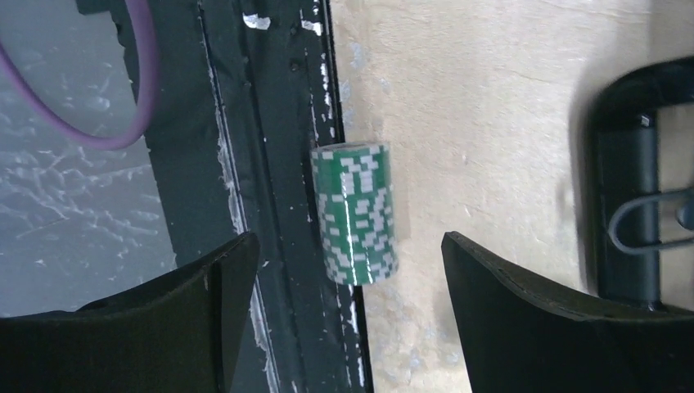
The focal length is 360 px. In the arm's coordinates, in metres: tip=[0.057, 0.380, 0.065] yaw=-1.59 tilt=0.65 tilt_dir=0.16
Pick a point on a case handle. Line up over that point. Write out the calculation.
Case handle: pixel (628, 204)
Going straight down, the gripper lands at: (355, 225)
Gap right in the picture ≈ 0.125 m
Gap up in the picture ≈ 0.009 m
Picture right, in the arm's axes = (cos(yaw), sin(yaw)) = (cos(-1.59), sin(-1.59)) = (-0.019, -1.000)
Picture up, in the arm's axes = (-sin(yaw), cos(yaw)) = (1.000, -0.019)
Move = gap right × picture right + gap up × picture up = 0.125 × (-0.019, -1.000) + 0.009 × (1.000, -0.019) = (0.007, -0.125) m
New position = tip + move = (0.057, 0.380) + (0.007, -0.125) = (0.064, 0.255) m
Length of the move = √(0.007² + (-0.125)²) = 0.125 m
Lined up before the move (within 0.02 m)? 0.125 ≥ 0.02, so no
